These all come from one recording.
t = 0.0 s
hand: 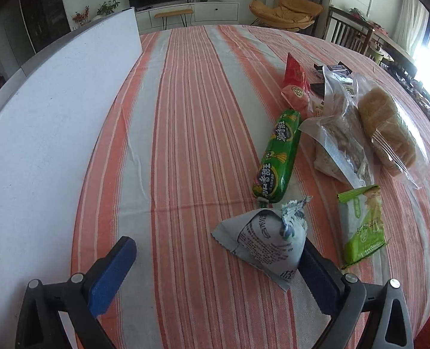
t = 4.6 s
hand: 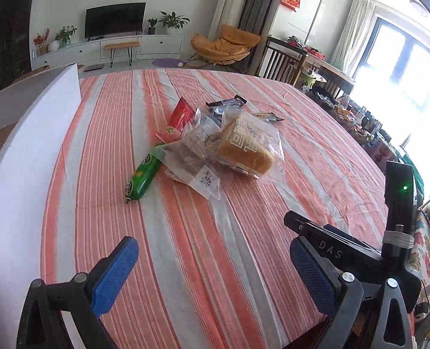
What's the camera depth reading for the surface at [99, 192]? 194mm, roughly.
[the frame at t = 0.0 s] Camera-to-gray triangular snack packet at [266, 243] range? Around 84mm.
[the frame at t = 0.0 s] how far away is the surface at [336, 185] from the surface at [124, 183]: roughly 173mm
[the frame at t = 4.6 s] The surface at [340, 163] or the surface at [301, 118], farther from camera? The surface at [301, 118] is further.
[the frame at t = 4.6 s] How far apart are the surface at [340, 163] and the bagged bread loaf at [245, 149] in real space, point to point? Around 322mm, point to point.
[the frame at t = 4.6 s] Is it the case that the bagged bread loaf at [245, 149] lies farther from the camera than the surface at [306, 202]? No
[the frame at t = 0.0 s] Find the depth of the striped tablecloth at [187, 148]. 148mm.
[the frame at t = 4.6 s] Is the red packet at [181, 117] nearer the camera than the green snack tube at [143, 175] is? No
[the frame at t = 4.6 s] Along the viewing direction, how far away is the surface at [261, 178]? Its depth is about 271mm.
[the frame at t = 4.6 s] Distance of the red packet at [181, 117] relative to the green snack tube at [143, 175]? Approximately 129mm.
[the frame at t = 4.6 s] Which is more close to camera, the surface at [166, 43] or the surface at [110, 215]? Closer: the surface at [110, 215]
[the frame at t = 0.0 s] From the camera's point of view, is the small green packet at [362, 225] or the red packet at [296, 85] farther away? The red packet is farther.
